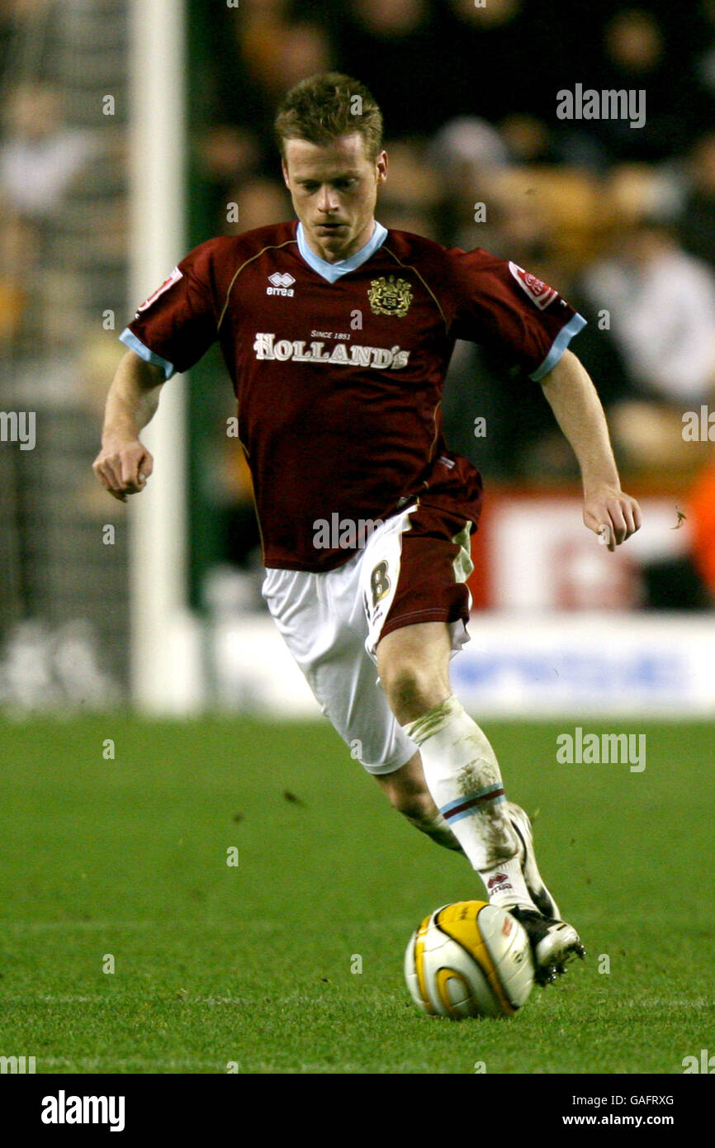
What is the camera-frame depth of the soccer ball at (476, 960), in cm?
433.6
